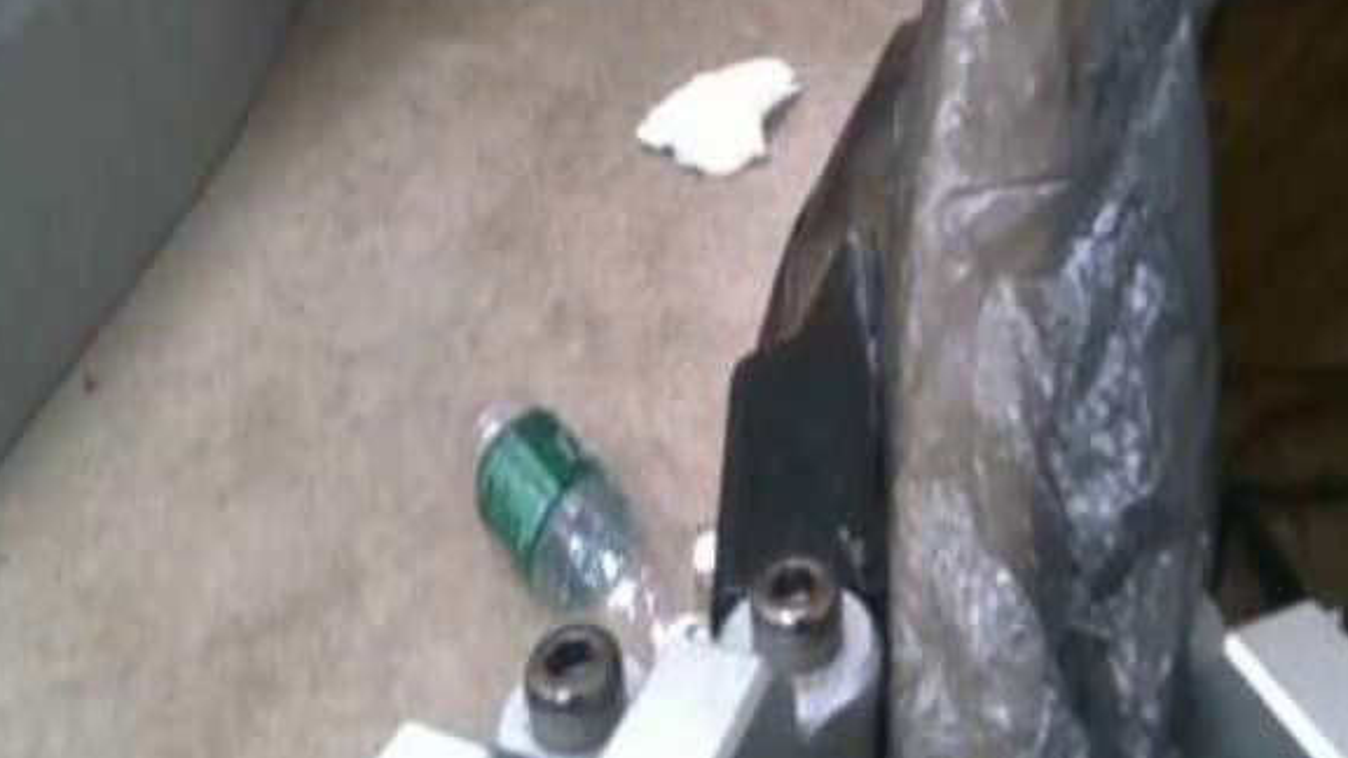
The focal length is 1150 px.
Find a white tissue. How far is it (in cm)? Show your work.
Position in the image: (717, 113)
Edges: (667, 154), (797, 76)
Apparent size = √((797 - 667)² + (154 - 76)²) = 152 px
Physical size ≈ 11.4 cm
Depth = focal length · physical size / apparent size = 1150 · 11.4 / 152 = 86.2 cm
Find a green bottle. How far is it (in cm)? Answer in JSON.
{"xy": [555, 513], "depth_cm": 57.0}
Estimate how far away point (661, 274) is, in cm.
76.4
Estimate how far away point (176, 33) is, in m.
0.84
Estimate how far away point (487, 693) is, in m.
0.56
